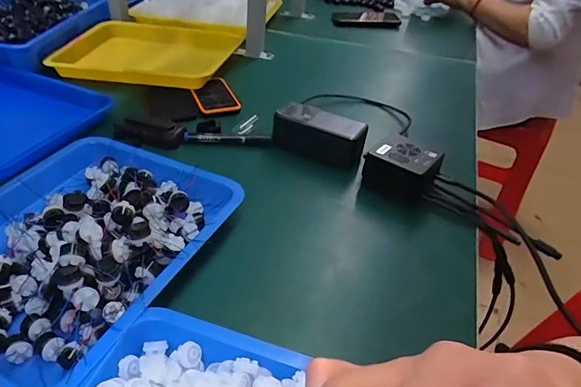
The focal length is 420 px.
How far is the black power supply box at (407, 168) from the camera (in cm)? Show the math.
Edge pixels: (364, 154), (433, 182)
Real size: about 9.5 cm
Apparent size = sqrt((433 - 364)^2 + (182 - 154)^2) = 74 px
Depth = focal length * real size / apparent size = 420 * 9.5 / 74 = 53.9 cm
